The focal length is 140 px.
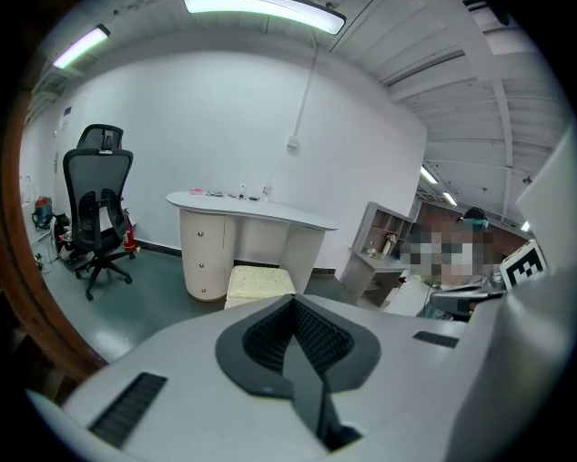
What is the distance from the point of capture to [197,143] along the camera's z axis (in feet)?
3.105

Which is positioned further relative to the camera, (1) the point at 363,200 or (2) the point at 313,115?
(1) the point at 363,200

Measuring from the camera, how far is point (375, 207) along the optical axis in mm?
1375

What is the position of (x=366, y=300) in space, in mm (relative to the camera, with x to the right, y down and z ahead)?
(1176, 1058, 1794)

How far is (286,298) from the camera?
0.104 meters

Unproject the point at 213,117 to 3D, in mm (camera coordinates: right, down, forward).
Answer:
(-656, -984, 896)

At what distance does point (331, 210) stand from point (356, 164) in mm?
584

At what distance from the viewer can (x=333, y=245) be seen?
1604mm

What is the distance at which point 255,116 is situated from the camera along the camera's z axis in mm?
973

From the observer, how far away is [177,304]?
0.799m

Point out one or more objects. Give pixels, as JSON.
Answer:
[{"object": "dressing table", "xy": [244, 205]}]

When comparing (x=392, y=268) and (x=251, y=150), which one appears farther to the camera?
(x=392, y=268)

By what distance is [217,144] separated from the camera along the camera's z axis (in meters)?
0.991

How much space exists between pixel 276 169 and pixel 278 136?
12.21 inches

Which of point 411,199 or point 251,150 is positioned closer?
point 251,150

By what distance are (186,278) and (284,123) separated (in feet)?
4.984

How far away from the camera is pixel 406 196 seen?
63.24 inches

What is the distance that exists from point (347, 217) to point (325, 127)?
98.8 cm
